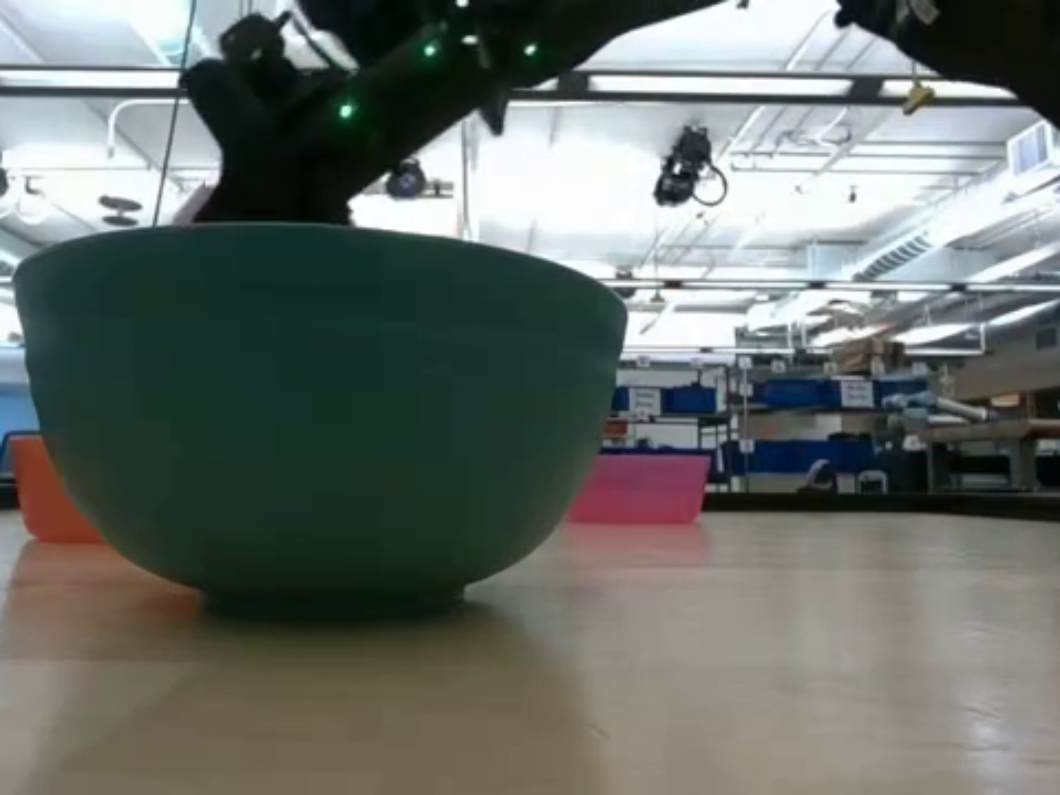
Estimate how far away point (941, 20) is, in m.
0.403
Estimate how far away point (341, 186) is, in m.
0.425
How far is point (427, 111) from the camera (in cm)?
41.6
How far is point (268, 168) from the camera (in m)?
0.359
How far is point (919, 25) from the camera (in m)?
0.416
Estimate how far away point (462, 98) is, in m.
0.421
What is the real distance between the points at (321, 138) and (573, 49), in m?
0.162
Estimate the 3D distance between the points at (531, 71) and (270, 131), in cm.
17.9
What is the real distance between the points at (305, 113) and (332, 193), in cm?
4.6
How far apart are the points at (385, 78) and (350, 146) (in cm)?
4.3
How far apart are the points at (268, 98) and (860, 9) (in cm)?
36.3
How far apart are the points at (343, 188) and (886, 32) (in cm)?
34.7
